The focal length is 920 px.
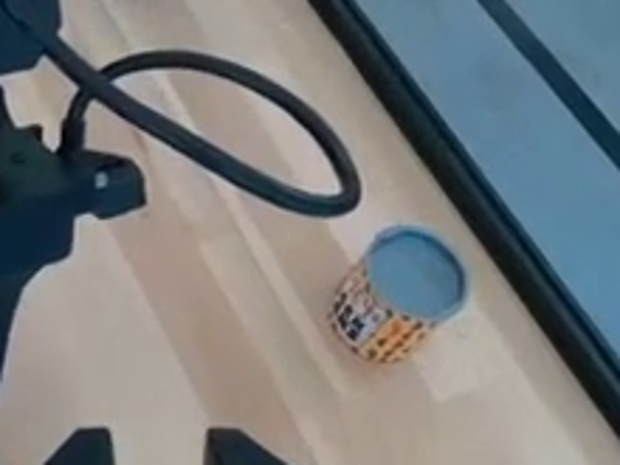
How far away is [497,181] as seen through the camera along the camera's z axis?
2011 millimetres

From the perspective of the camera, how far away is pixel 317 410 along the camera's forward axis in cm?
55.6

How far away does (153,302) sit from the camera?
55.5cm

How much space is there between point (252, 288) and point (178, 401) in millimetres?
96

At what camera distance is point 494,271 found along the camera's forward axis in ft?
2.19

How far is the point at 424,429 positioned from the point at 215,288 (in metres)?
0.15

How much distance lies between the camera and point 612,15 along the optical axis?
2466 mm

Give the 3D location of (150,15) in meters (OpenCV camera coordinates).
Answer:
(-0.120, -0.162, 0.693)

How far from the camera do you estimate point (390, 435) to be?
0.56 m

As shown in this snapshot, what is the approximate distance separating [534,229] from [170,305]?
1500 millimetres

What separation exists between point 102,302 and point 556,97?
1.84 meters

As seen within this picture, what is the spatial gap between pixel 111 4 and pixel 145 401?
1.053ft

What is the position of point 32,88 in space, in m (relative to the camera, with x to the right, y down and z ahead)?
(-0.190, -0.100, 0.616)

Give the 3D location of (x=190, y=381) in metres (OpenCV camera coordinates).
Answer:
(-0.070, 0.087, 0.534)

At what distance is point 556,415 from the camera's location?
61.8 cm

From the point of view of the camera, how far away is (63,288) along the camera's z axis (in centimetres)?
53.8

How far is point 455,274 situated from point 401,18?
170.9 centimetres

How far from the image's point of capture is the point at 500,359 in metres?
0.63
